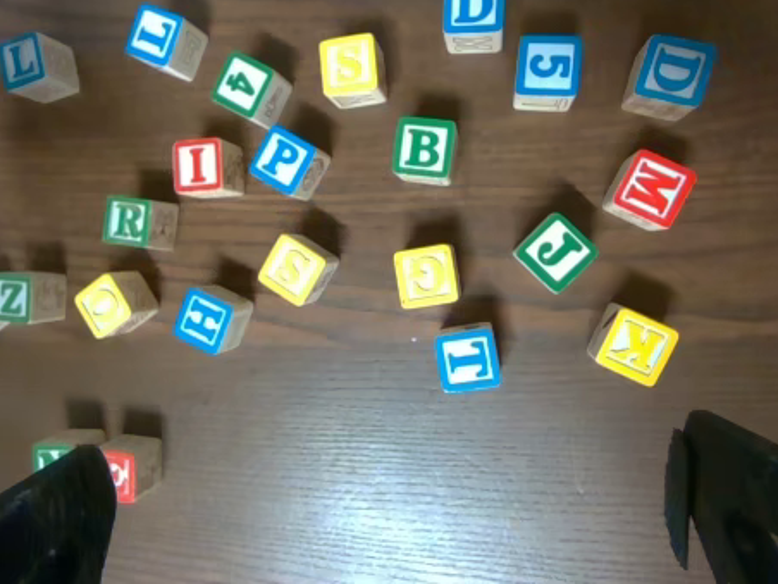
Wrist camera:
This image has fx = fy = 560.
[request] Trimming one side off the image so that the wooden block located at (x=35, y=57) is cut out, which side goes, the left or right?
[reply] Left.
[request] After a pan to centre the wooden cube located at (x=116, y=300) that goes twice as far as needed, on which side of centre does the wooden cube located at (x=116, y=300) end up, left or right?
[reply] Right.
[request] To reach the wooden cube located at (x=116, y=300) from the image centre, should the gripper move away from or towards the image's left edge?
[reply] Towards.
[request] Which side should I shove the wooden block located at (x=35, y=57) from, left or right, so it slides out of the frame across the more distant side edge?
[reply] Left.
